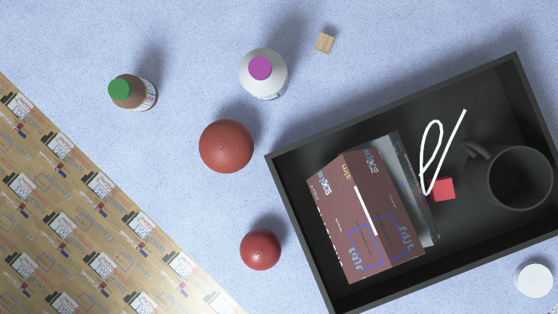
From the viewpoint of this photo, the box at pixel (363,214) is 66.7 centimetres away.
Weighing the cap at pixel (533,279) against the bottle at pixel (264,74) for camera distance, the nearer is the bottle.
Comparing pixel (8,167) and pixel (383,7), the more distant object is pixel (8,167).
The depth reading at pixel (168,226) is 81.3 centimetres.
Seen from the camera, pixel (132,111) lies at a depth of 80.9 centimetres.
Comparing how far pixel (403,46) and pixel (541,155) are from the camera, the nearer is pixel (541,155).
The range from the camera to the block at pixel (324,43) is 76.6 centimetres.
